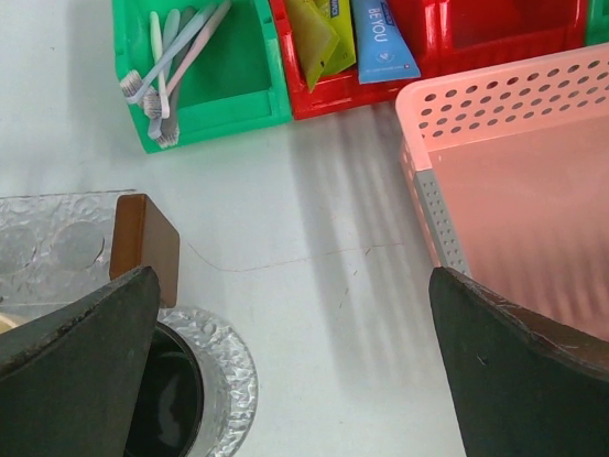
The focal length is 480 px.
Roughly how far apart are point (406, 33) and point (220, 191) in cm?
20.1

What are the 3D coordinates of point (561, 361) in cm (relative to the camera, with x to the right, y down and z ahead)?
(4.2, 2.2, 7.8)

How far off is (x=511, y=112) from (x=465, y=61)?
2.16 inches

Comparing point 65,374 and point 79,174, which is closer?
point 65,374

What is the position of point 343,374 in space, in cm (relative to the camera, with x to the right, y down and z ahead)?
(2.6, 10.1, 32.9)

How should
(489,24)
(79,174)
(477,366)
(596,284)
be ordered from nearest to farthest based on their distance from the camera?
1. (477,366)
2. (596,284)
3. (79,174)
4. (489,24)

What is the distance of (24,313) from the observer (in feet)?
0.952

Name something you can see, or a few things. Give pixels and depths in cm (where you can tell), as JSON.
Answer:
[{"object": "dark mug", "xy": [158, 402], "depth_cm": 32.2}, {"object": "clear disc", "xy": [229, 374]}]

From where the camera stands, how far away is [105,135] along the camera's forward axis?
41.3 cm

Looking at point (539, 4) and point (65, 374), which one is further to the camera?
point (539, 4)

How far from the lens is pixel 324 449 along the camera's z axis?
312 mm

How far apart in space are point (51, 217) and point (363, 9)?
0.292 m

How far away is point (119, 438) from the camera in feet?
0.391

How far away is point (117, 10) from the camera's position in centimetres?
36.3

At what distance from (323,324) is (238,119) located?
0.170 m

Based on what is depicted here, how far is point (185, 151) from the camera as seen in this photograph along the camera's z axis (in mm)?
402

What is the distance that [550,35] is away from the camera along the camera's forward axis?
0.375 metres

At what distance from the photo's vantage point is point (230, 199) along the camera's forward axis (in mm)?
383
